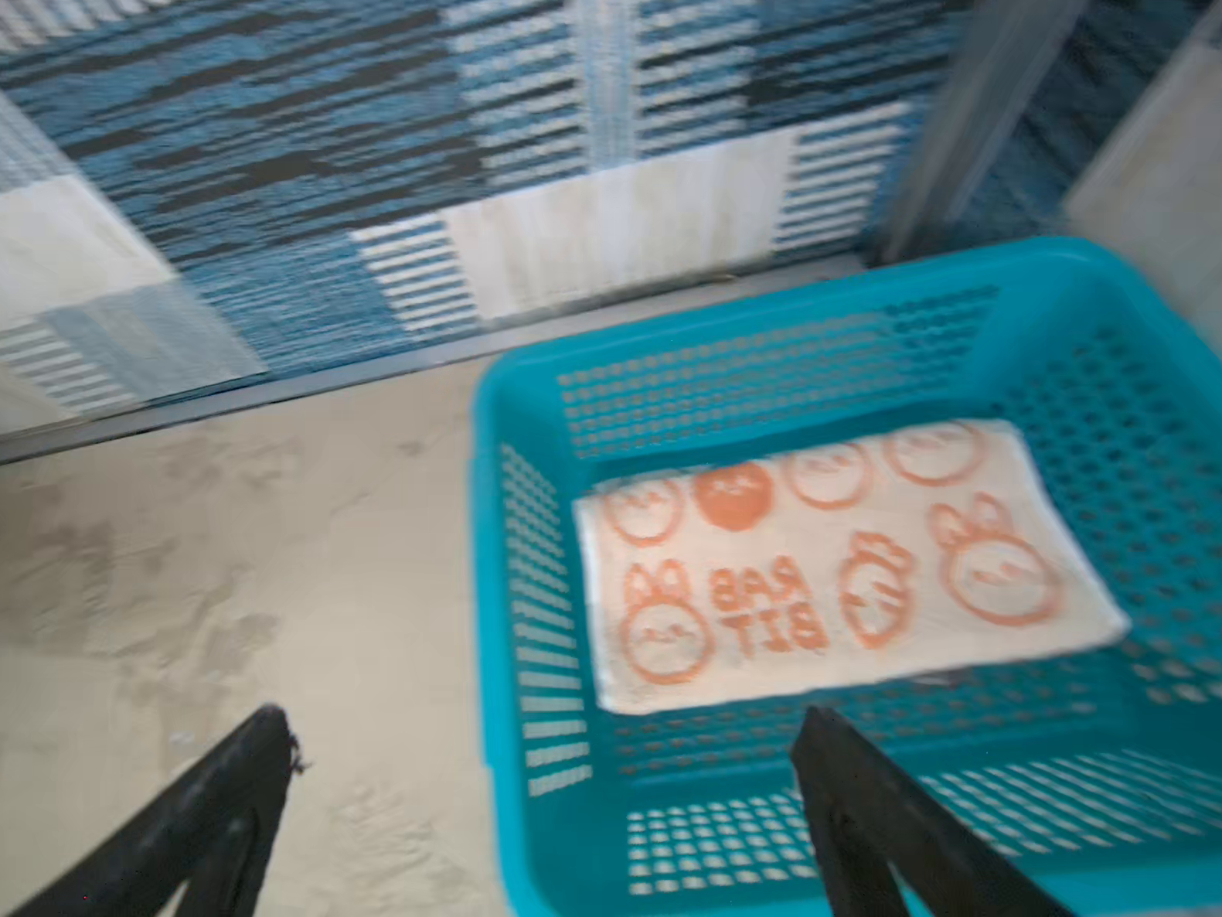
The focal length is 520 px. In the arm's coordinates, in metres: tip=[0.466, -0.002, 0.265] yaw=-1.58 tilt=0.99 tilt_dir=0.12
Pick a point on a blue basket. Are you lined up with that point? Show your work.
Blue basket: at (1111, 760)
Spot straight below the gripper: (616, 755)
Gap right in the image ≈ 0.238 m
Gap up in the image ≈ -0.003 m
Image right, in the arm's axes = (cos(yaw), sin(yaw)) = (cos(-1.58), sin(-1.58)) = (-0.009, -1.000)
Image up, in the arm's axes = (-sin(yaw), cos(yaw)) = (1.000, -0.009)
Move = gap right * image right + gap up * image up = 0.238 * (-0.009, -1.000) + (-0.003) * (1.000, -0.009) = (-0.005, -0.238) m
Goal = tip + move = (0.466, -0.002) + (-0.005, -0.238) = (0.461, -0.240) m
Distance to move = sqrt((-0.005)^2 + (-0.238)^2) = 0.238 m
Lined up (within 0.02 m)? 0.238 >= 0.02, so no
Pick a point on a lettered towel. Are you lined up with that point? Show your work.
Lettered towel: at (874, 557)
Spot straight below the gripper: (616, 755)
Gap right in the image ≈ 0.152 m
Gap up in the image ≈ 0.090 m
Image right, in the arm's axes = (cos(yaw), sin(yaw)) = (cos(-1.58), sin(-1.58)) = (-0.009, -1.000)
Image up, in the arm's axes = (-sin(yaw), cos(yaw)) = (1.000, -0.009)
Move = gap right * image right + gap up * image up = 0.152 * (-0.009, -1.000) + 0.090 * (1.000, -0.009) = (0.089, -0.153) m
Goal = tip + move = (0.466, -0.002) + (0.089, -0.153) = (0.555, -0.155) m
Distance to move = sqrt(0.089^2 + (-0.153)^2) = 0.177 m
Lined up (within 0.02 m)? 0.177 >= 0.02, so no
